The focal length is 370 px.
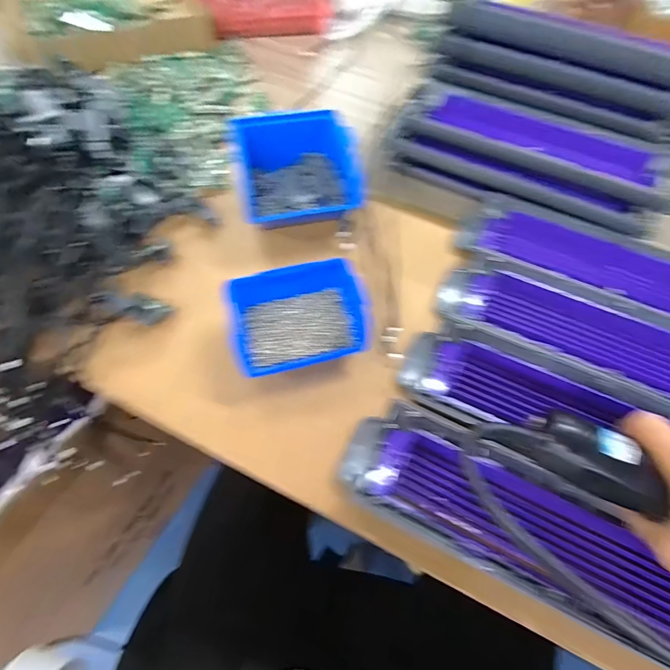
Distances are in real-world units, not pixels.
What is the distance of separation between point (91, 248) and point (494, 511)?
1.327 ft

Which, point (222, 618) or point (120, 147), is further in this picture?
point (222, 618)

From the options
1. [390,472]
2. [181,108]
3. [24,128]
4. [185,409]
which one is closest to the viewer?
[390,472]

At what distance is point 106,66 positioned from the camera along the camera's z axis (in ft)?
1.719

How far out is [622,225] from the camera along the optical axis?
37.8cm

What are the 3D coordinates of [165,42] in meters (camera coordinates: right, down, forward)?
(-0.259, -0.449, 0.562)

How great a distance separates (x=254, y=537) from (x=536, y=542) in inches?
16.99

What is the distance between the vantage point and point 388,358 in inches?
13.00

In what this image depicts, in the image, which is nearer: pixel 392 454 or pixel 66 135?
pixel 392 454

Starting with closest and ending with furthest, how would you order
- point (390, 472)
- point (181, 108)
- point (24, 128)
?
1. point (390, 472)
2. point (24, 128)
3. point (181, 108)

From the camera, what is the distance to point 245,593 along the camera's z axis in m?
0.530

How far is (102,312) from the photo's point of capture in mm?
320

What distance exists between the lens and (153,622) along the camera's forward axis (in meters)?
0.474

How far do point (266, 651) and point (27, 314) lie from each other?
51.5 centimetres

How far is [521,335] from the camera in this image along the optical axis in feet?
1.105

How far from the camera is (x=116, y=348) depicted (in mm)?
318

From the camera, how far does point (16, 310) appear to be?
323mm

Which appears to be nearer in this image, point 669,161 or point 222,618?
point 669,161

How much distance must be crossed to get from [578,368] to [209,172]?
1.424ft

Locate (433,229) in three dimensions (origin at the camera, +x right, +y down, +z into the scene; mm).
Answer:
(109, -117, 407)

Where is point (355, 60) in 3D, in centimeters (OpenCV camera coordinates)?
(3.4, -45.0, 60.0)

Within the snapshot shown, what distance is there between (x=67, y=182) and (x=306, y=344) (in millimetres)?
294

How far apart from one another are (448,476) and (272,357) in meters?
0.167
